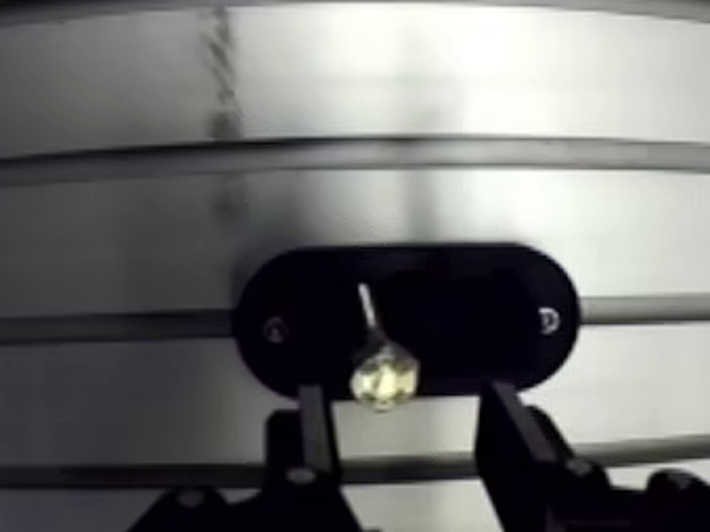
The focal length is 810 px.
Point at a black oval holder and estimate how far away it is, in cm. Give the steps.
Position in the image: (474, 298)
Endpoints: (233, 326), (580, 315)
Span in the image = √((580 − 233)² + (326 − 315)²) = 347 px
Physical span ≈ 10.5 cm
Depth = focal length × physical span / span in the image = 810 × 10.5 / 347 = 24.5 cm
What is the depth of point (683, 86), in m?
0.223
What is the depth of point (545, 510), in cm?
13.4
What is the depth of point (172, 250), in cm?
23.8
